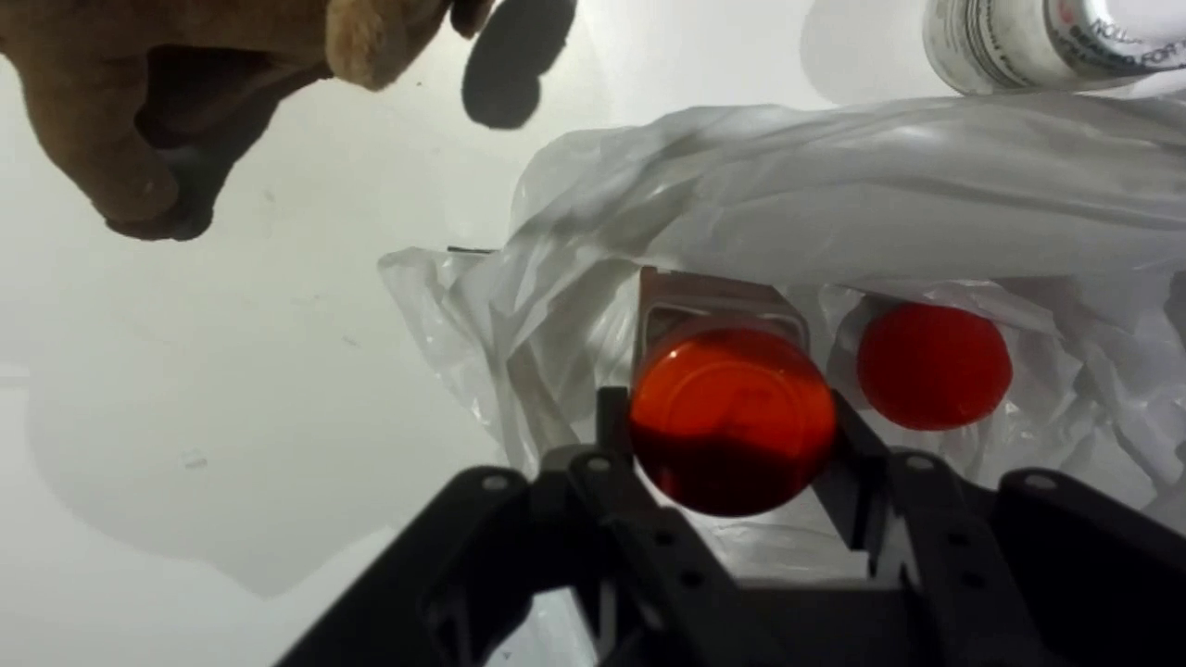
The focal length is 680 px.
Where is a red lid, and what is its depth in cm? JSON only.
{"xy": [730, 401], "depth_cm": 14.7}
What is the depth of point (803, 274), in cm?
19.3
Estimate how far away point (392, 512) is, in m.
0.297
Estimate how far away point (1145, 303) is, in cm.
20.7
